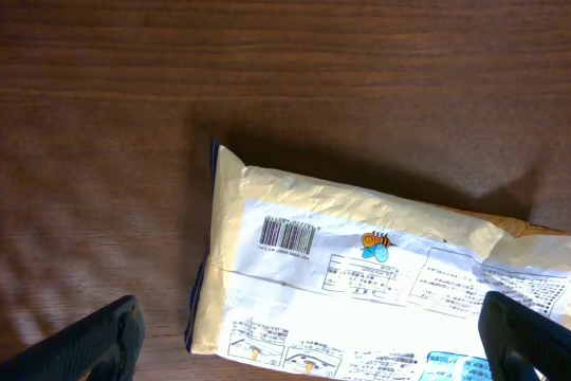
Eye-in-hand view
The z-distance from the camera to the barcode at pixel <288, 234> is 16 cm.
